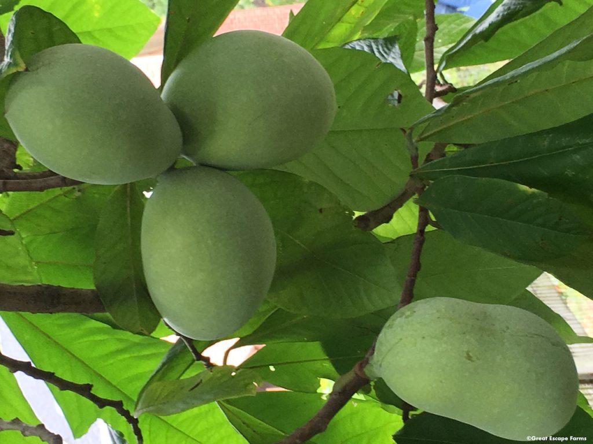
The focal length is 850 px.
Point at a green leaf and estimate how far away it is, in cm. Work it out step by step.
Pixel: (363, 131)
Edge pixels: (354, 207), (374, 56)
Span in pixels = √((374 − 354)² + (207 − 56)²) = 152 px
True span ≈ 9.2 cm
Depth = focal length × true span / span in pixels = 850 × 9.2 / 152 = 51.4 cm
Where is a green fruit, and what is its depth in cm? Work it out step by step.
Pixel: (478, 365)
Edge pixels: (379, 337), (576, 395)
Span in pixels = √((576 − 379)² + (395 − 337)²) = 205 px
True span ≈ 10.2 cm
Depth = focal length × true span / span in pixels = 850 × 10.2 / 205 = 42.3 cm
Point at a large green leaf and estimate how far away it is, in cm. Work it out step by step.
Pixel: (321, 251)
Edge pixels: (257, 171), (369, 311)
Span in pixels = √((369 − 257)² + (311 − 171)²) = 179 px
True span ≈ 10.4 cm
Depth = focal length × true span / span in pixels = 850 × 10.4 / 179 = 49.4 cm
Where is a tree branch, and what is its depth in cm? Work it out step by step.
Pixel: (385, 210)
Edge pixels: (359, 228), (416, 187)
Span in pixels = √((416 − 359)² + (228 − 187)²) = 70 px
True span ≈ 4.3 cm
Depth = focal length × true span / span in pixels = 850 × 4.3 / 70 = 52.2 cm
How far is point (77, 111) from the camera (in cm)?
37.4
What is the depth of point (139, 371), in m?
0.605
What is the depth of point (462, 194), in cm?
43.6
